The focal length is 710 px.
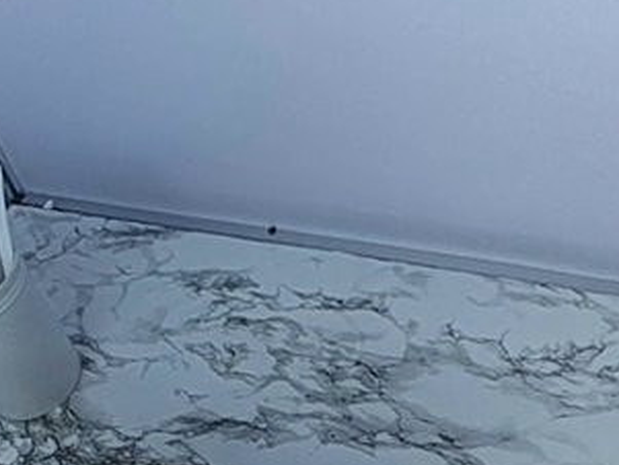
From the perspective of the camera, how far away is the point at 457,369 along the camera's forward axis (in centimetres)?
61.1

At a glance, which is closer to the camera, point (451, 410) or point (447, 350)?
point (451, 410)

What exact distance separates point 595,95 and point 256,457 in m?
0.417

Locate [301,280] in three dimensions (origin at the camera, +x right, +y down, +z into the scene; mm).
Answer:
(-8, 50, 732)

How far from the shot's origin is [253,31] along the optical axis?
660mm

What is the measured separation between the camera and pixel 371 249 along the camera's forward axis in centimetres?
75.0

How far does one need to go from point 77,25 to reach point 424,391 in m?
0.533

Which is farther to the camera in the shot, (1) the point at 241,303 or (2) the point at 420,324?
(1) the point at 241,303

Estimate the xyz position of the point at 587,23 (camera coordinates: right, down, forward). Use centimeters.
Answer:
(22.3, -16.5, 52.3)

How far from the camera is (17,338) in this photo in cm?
59.7

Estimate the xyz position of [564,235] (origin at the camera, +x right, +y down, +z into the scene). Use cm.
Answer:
(25.0, 0.2, 66.6)

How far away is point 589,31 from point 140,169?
1.812ft

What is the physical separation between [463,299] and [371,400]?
0.142 m

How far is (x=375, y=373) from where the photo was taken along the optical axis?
0.626 metres

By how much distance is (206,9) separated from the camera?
661mm

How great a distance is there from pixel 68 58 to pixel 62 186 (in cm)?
22.7

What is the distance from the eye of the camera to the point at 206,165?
31.77 inches

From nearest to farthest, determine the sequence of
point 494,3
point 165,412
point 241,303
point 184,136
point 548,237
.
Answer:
point 494,3
point 165,412
point 548,237
point 241,303
point 184,136

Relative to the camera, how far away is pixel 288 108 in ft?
2.304

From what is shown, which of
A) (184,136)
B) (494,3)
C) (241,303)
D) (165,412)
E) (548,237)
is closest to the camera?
(494,3)

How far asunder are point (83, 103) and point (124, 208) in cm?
15.0

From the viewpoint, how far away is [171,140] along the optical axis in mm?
800

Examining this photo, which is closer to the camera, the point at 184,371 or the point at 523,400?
the point at 523,400
